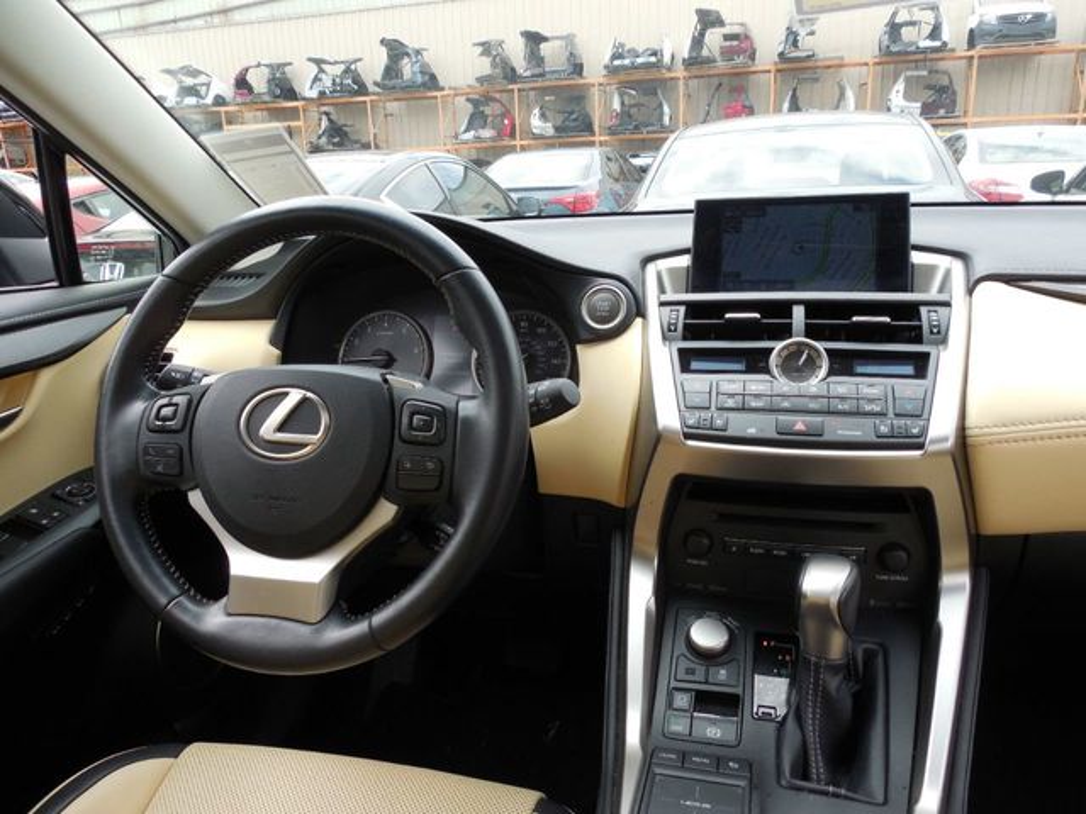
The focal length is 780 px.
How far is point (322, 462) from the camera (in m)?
0.58
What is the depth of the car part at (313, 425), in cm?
63.1
